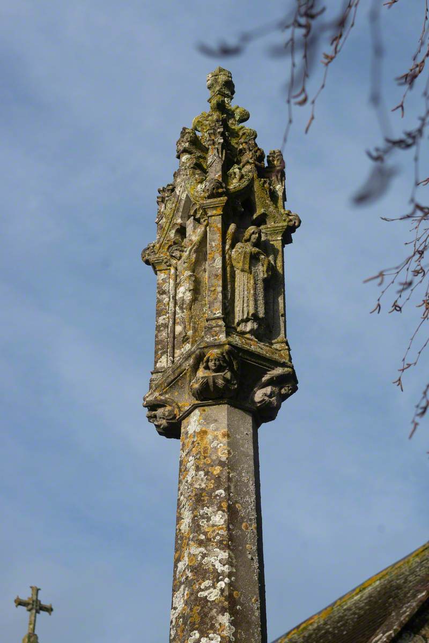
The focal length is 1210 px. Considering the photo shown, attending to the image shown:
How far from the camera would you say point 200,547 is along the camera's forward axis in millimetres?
7762

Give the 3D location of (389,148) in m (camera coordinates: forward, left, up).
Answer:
(4.40, -0.63, 0.63)

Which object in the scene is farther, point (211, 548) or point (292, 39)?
point (211, 548)

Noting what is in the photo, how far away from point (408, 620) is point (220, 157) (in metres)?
4.20

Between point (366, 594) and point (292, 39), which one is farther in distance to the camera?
point (366, 594)

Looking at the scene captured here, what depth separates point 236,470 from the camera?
813 cm

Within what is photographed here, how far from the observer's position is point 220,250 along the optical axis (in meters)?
9.32

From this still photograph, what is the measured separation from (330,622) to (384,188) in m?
5.32

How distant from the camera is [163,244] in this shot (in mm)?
10078

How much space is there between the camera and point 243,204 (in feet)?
32.4

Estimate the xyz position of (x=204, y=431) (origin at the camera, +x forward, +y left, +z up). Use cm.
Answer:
(838, 7, -76)

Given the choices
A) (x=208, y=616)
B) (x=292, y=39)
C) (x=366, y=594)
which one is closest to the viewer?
(x=292, y=39)

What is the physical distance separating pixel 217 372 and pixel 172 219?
2030mm

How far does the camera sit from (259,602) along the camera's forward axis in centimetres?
759

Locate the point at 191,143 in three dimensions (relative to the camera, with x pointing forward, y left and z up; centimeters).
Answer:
(1035, 19, 151)

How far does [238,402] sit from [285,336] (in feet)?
2.57

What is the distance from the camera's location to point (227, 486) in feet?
26.3

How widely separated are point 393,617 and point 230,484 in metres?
1.38

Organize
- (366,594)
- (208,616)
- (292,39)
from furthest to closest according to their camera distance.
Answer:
1. (366,594)
2. (208,616)
3. (292,39)

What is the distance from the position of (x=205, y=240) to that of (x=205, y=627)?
3.38 metres

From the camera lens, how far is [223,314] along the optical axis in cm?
888

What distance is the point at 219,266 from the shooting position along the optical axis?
923 centimetres

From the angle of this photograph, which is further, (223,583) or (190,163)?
(190,163)
